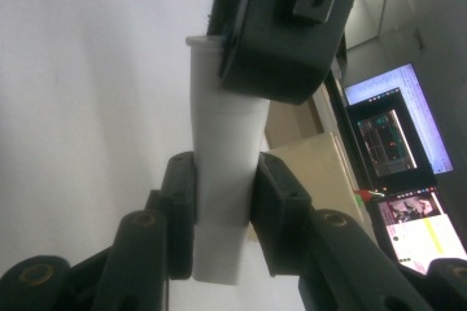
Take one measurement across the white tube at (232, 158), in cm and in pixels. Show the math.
Actual size ≈ 2.0 cm
Endpoints: (194, 160), (258, 158)
Size in pixels = √((258 - 194)² + (160 - 158)²) = 64 px
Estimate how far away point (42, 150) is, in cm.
13.4
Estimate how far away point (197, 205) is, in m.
0.09
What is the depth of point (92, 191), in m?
0.15
